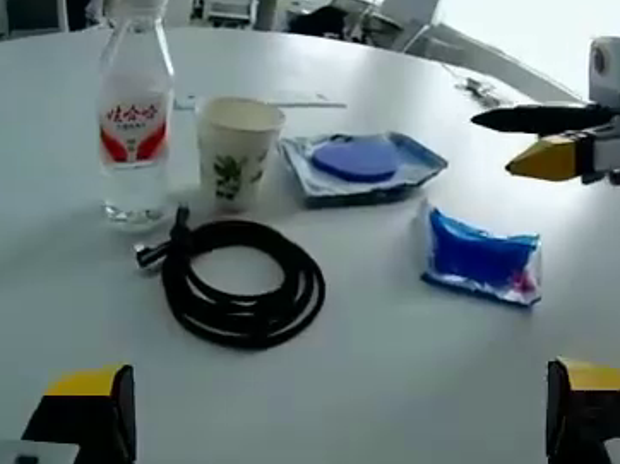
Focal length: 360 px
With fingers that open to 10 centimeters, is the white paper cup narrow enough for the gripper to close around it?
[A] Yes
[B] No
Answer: [A]
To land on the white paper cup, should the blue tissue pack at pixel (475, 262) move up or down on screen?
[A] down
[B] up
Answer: [B]
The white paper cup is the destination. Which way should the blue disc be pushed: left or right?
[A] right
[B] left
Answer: [B]
